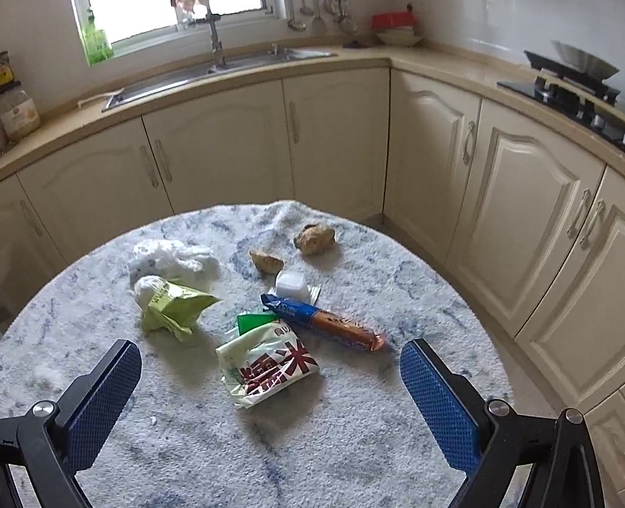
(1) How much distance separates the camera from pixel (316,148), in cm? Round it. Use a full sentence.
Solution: Seen from the camera, pixel (316,148) lies at a depth of 106 centimeters.
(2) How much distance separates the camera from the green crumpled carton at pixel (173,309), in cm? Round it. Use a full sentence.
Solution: Seen from the camera, the green crumpled carton at pixel (173,309) lies at a depth of 25 centimeters.
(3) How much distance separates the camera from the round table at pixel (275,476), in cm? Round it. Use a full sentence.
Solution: Seen from the camera, the round table at pixel (275,476) lies at a depth of 18 centimeters.
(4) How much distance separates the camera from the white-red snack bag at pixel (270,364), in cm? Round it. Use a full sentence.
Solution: Seen from the camera, the white-red snack bag at pixel (270,364) lies at a depth of 23 centimeters.
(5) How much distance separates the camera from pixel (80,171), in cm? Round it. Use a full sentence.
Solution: Seen from the camera, pixel (80,171) lies at a depth of 71 centimeters.
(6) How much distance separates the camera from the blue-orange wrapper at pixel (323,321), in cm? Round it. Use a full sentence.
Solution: Seen from the camera, the blue-orange wrapper at pixel (323,321) lies at a depth of 26 centimeters.
